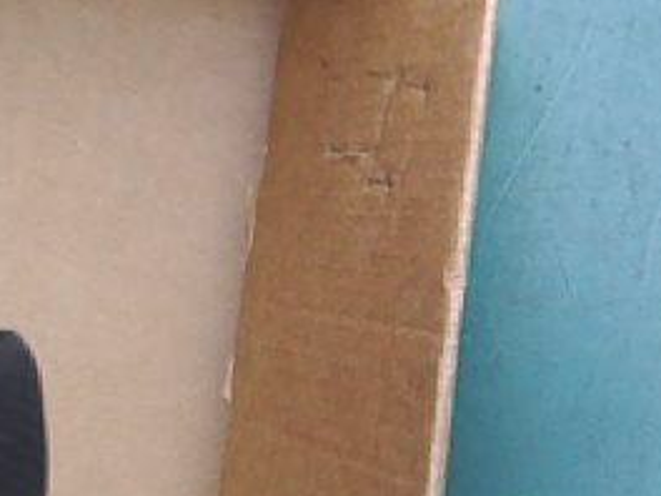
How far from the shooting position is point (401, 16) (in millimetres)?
274

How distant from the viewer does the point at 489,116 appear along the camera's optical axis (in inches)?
13.97

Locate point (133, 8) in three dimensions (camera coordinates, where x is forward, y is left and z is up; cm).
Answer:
(36.3, 5.7, 7.0)

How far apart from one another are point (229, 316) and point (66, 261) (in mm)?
49

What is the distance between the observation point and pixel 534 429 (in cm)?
35.2

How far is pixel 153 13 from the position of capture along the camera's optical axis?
36.2 centimetres

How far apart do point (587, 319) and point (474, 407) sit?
0.040 metres

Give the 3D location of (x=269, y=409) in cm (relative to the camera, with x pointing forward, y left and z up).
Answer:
(31.8, 1.5, -4.0)

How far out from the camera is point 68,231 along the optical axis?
1.194 feet

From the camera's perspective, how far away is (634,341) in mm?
350

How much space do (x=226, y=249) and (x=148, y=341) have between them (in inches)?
1.31

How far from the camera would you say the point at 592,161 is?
35.2 centimetres

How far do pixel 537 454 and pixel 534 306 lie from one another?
4.1 centimetres

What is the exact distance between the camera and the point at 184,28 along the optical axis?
1.186ft

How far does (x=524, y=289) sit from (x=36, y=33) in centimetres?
15.9

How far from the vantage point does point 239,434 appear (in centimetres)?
33.6

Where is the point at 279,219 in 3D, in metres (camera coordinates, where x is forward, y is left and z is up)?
(0.329, 0.013, 0.008)

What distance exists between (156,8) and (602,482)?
7.29 inches
